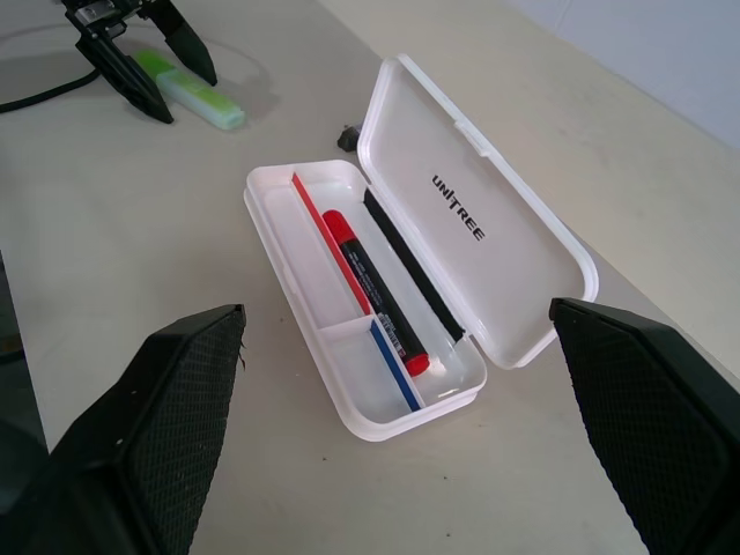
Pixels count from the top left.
Prompt: Before I do anything, I need to know how wide the green marker at pixel 197,95 is.
Response: 2.4 centimeters

Prompt: Find the depth of the red marker at pixel 397,326.
Response: 26.7 centimeters

Prompt: What's the distance to the green marker at pixel 197,95 from the camera position?
Response: 36.7 centimeters

